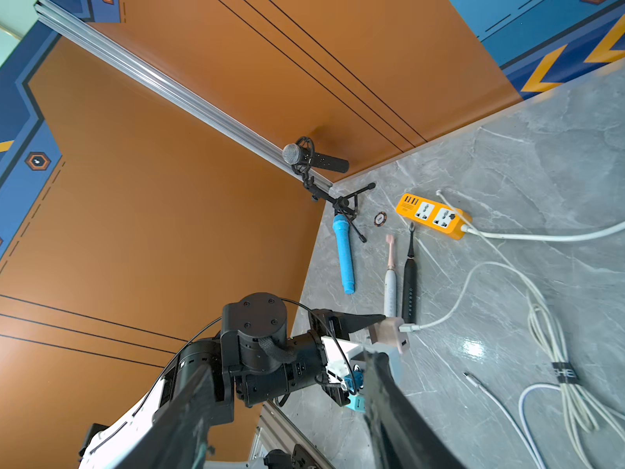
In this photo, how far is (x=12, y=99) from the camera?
1.804 feet

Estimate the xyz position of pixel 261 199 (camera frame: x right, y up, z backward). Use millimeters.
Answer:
(-183, 116, -899)

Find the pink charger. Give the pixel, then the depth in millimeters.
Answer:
(390, 330), 373 millimeters

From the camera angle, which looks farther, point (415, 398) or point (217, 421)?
point (415, 398)

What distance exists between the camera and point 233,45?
0.585 metres

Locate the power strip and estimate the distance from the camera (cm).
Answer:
(433,215), 55.7 cm

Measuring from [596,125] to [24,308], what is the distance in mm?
1123

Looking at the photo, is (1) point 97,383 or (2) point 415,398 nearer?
(2) point 415,398

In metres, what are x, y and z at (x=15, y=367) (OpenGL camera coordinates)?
(-0.657, -0.275, -0.529)

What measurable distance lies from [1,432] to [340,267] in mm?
833

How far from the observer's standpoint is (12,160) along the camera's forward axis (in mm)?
544

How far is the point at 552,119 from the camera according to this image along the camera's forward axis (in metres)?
0.479

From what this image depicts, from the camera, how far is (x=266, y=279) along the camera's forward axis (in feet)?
2.907

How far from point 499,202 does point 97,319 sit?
0.914 meters

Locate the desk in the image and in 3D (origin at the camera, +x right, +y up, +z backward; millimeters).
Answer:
(572,162), at (392, 102, -434)

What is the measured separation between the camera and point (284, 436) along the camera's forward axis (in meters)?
0.711

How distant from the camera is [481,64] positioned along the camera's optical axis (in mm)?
510

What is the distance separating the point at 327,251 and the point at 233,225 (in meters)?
0.318

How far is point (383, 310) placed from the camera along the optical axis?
606 millimetres

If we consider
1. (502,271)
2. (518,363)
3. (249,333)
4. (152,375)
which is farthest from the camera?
(152,375)
